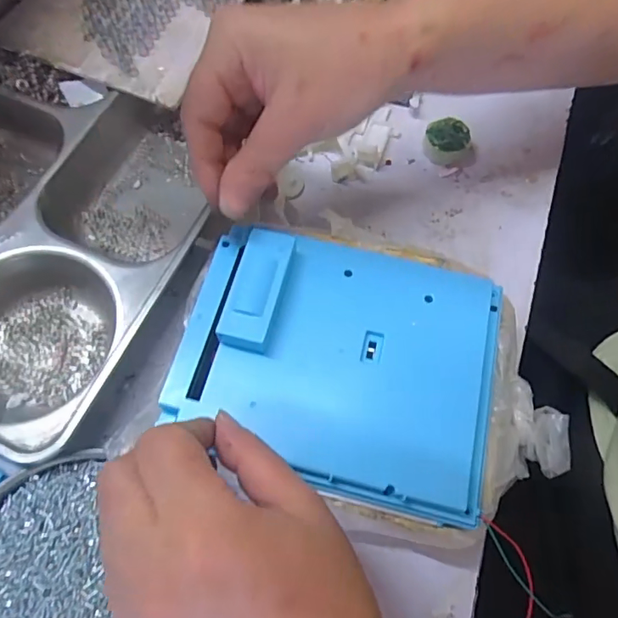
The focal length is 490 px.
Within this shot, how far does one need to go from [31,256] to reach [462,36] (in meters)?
0.265

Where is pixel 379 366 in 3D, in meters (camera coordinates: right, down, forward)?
(0.035, 0.029, 0.245)

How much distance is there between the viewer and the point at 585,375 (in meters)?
0.340

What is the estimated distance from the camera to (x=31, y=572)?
244 mm

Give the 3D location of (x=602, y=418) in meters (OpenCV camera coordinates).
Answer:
(0.194, 0.072, 0.324)

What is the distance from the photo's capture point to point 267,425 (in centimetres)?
23.2

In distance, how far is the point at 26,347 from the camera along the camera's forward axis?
11.73 inches

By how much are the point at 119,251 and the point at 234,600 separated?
24.1cm

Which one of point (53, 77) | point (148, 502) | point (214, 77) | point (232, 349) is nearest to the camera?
point (148, 502)

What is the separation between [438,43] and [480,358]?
0.501 feet

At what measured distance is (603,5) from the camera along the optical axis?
0.247 m

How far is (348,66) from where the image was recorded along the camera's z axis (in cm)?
21.5

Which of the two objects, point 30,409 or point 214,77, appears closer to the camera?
point 214,77

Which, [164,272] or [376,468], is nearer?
[376,468]

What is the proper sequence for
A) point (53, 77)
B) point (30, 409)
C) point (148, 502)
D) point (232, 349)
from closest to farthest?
point (148, 502)
point (232, 349)
point (30, 409)
point (53, 77)

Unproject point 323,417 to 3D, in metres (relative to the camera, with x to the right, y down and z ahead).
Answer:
(0.007, 0.052, 0.235)

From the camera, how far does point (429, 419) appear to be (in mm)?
235

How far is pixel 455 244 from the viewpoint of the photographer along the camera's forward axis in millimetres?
344

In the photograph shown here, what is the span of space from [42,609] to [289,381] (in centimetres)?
16.3

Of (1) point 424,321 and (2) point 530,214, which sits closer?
(1) point 424,321

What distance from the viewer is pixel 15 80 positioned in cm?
33.9

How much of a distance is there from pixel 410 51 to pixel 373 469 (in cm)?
19.1

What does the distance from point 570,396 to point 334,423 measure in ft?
0.663
